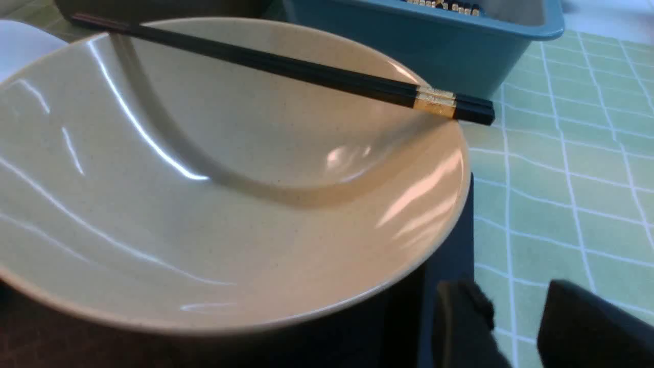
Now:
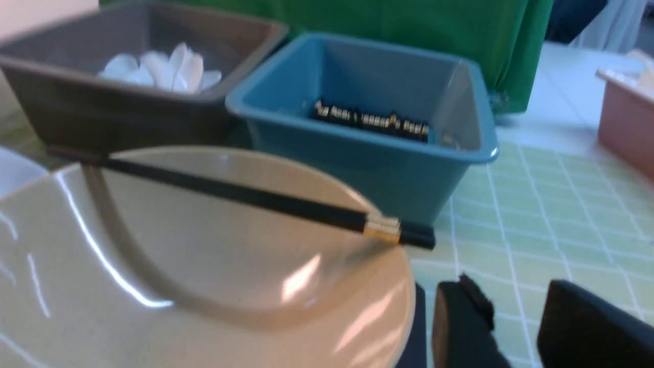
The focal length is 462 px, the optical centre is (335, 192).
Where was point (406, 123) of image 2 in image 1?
[455, 5]
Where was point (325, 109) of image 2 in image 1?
out of view
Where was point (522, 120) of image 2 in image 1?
[583, 7]
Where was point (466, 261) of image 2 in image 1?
[516, 149]
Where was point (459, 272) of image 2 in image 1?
[508, 159]
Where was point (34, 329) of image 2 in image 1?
[77, 197]
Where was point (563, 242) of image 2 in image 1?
[622, 132]
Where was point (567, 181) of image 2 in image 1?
[631, 69]
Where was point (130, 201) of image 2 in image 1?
[162, 73]
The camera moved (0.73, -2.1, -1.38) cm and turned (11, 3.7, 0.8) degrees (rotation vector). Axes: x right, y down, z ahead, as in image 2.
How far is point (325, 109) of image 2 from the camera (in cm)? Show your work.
Same point in image 1: out of view, so can't triangulate
Depth by eye ≈ 59.1 cm
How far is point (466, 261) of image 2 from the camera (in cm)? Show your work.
Same point in image 1: (516, 149)
Lens distortion: small
With the camera's turn undone = (516, 149) rotated by (-11, -3.7, -0.8) degrees = (482, 236)
Disparity in y = 236 - 261 = -25 px
Pixels from centre = 236 - 192 = 44 px
Depth = (focal length * move down - pixels from centre * move ahead) / disparity = (462 * (-2.1) - 44 * (-1.38)) / (-25) = (-970.2 - (-60.72)) / (-25) = -909.48 / (-25) = 36.4 cm
